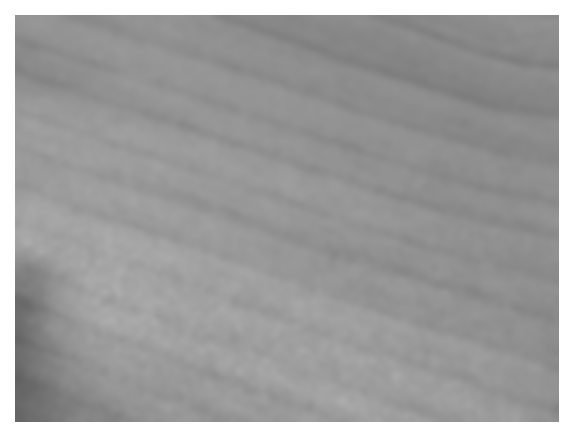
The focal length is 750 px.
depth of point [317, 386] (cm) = 9.6
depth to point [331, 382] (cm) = 9.6
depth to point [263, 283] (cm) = 10.0
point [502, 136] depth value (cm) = 10.9
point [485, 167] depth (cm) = 10.7
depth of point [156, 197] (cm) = 10.5
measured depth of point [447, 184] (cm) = 10.6
